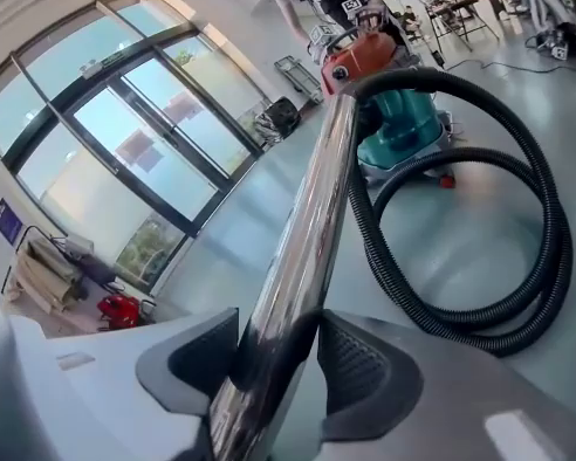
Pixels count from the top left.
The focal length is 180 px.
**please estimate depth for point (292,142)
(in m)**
I'd say 1.970 metres.

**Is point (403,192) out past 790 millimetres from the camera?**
No

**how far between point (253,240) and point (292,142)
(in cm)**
About 150.7 centimetres apart.

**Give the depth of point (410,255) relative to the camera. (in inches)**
Roughly 14.5 inches.

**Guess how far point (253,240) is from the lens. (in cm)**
That's 97.3 centimetres.

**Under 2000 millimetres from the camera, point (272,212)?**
Yes

